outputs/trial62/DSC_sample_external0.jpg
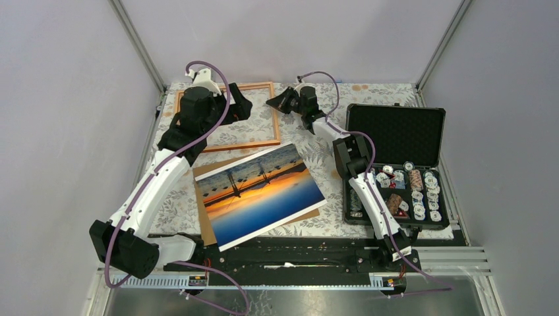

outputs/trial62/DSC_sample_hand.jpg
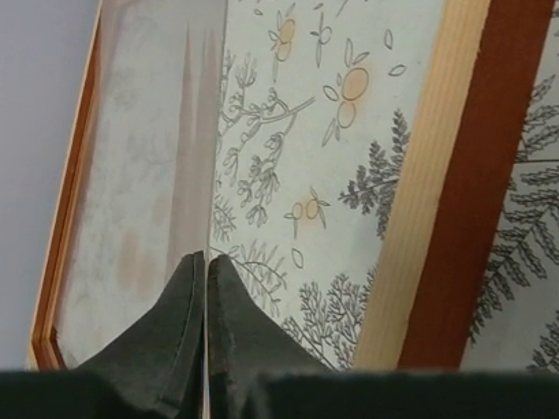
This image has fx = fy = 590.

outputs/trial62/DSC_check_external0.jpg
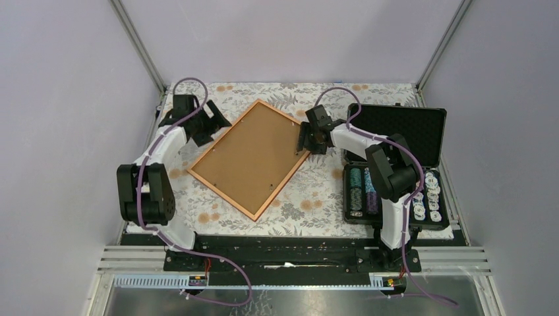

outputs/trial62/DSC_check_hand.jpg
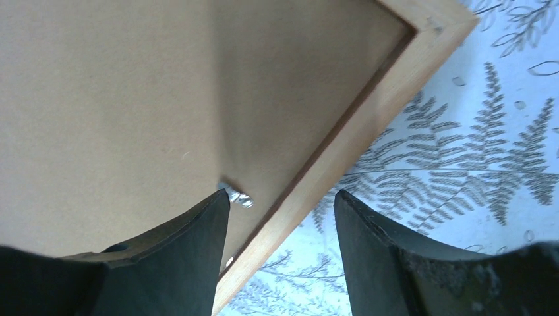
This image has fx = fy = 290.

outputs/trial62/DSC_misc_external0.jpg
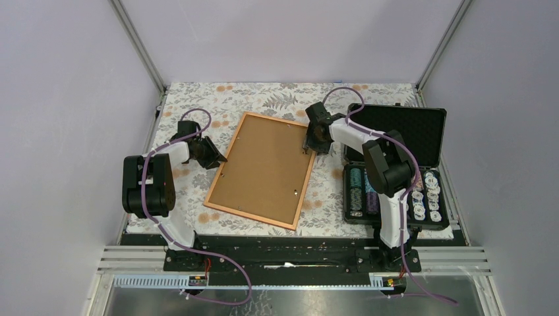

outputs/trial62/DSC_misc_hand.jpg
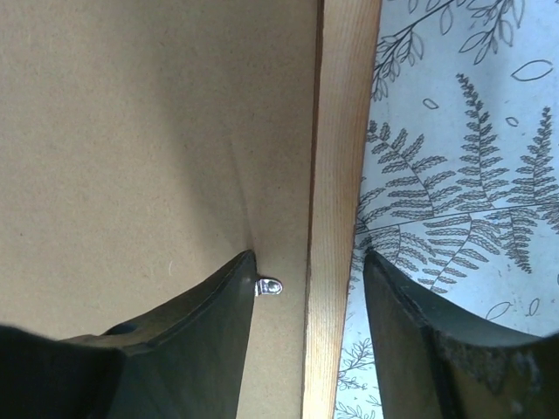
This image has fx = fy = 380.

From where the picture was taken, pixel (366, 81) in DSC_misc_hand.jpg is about 4.6 inches away.
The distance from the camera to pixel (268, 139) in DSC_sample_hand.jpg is 9.3 inches.
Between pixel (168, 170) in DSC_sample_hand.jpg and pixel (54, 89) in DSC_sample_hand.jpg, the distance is 12.9 inches.
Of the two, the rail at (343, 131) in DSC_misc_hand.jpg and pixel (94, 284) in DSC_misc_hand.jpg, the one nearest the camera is the rail at (343, 131) in DSC_misc_hand.jpg.
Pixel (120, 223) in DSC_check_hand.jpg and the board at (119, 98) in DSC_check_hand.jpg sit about 4.1 inches from each other.
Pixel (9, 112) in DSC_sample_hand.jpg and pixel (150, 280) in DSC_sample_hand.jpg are 13.8 inches apart.
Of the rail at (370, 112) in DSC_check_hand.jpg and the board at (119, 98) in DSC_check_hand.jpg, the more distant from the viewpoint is the board.
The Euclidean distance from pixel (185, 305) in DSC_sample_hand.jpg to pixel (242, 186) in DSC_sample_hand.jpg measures 5.8 inches.
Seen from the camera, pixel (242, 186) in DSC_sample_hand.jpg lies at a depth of 9.8 inches.
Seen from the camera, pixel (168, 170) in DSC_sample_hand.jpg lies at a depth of 12.8 inches.
